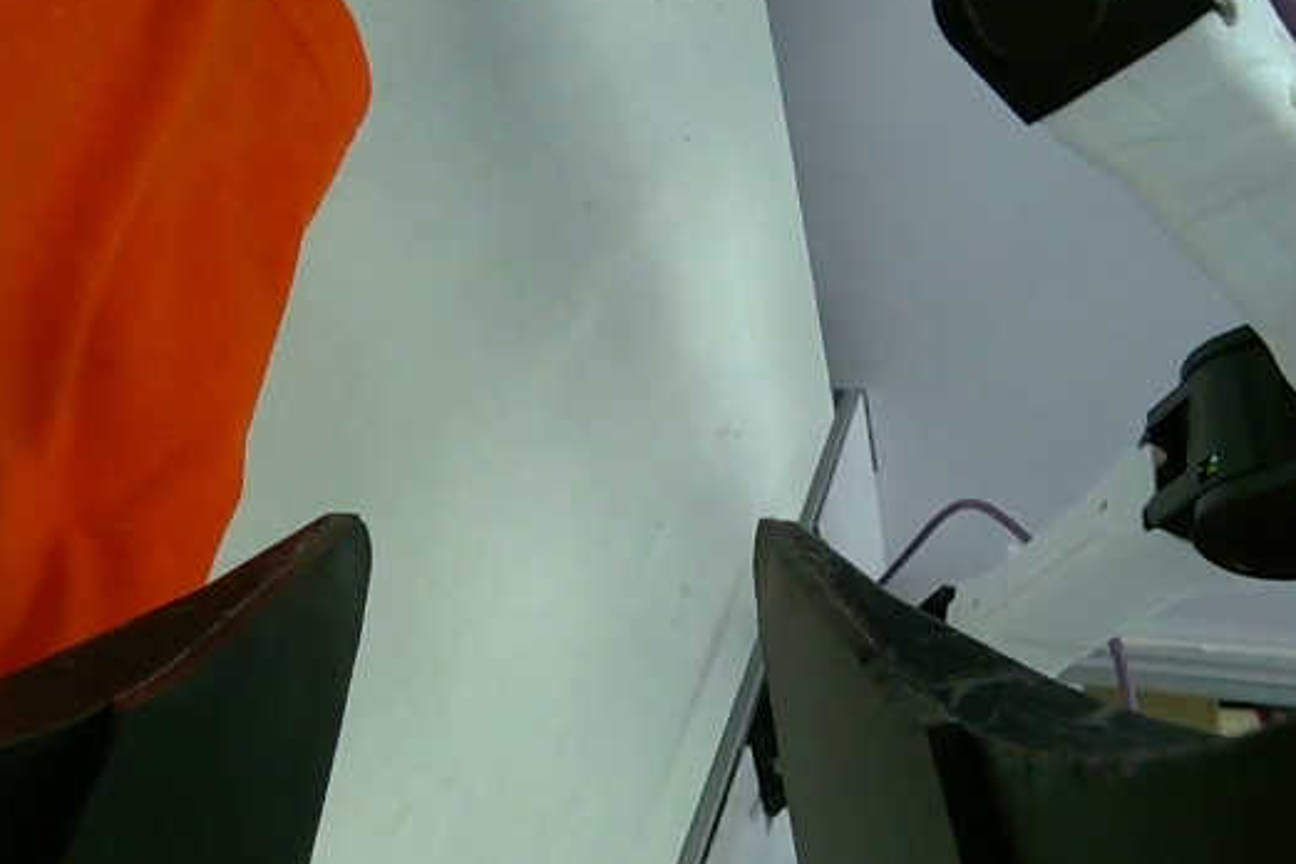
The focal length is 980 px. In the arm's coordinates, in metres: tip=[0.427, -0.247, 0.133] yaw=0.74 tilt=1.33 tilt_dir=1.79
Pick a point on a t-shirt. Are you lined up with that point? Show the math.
T-shirt: pixel (95, 70)
Going straight down, the gripper lands at: (160, 537)
Gap right in the image ≈ -0.031 m
Gap up in the image ≈ 0.079 m
Image right, in the arm's axes = (cos(yaw), sin(yaw)) = (cos(0.74), sin(0.74)) = (0.738, 0.674)
Image up, in the arm's axes = (-sin(yaw), cos(yaw)) = (-0.674, 0.738)
Move = gap right × image right + gap up × image up = -0.031 × (0.738, 0.674) + 0.079 × (-0.674, 0.738) = (-0.076, 0.037) m
New position = tip + move = (0.427, -0.247) + (-0.076, 0.037) = (0.351, -0.210) m
Length of the move = √((-0.076)² + 0.037²) = 0.085 m
Lined up (within 0.02 m)? 0.085 ≥ 0.02, so no
